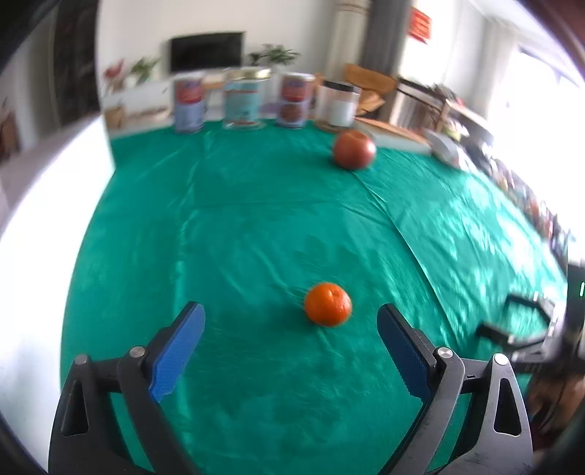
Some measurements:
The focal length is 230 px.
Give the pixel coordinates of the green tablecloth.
(256,219)
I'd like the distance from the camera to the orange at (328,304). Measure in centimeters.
14.9
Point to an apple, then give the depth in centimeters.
(354,150), 30.2 centimeters
